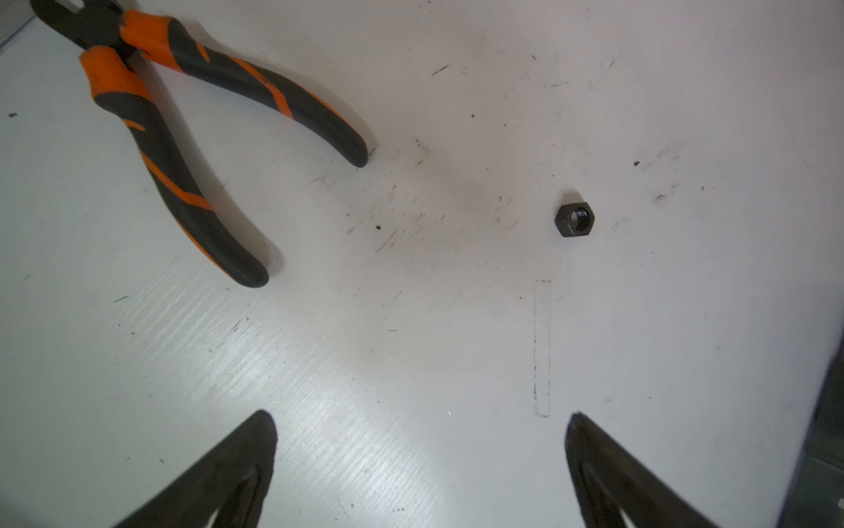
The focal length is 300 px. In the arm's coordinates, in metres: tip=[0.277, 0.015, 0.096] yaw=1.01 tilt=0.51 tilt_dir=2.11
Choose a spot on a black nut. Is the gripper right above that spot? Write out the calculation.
Black nut: at (576, 217)
Going straight down, the gripper lands at: (382, 350)
Offset right in the image ≈ 0.129 m
Offset up in the image ≈ 0.078 m
Image right, in the arm's axes = (cos(yaw), sin(yaw)) = (cos(1.01), sin(1.01)) = (0.532, 0.847)
Image up, in the arm's axes = (-sin(yaw), cos(yaw)) = (-0.847, 0.532)
Move = offset right * image right + offset up * image up = 0.129 * (0.532, 0.847) + 0.078 * (-0.847, 0.532) = (0.003, 0.151) m
New position = tip + move = (0.277, 0.015) + (0.003, 0.151) = (0.280, 0.166) m
Distance to move = sqrt(0.003^2 + 0.151^2) = 0.151 m
Lined up (within 0.02 m)? 0.151 >= 0.02, so no
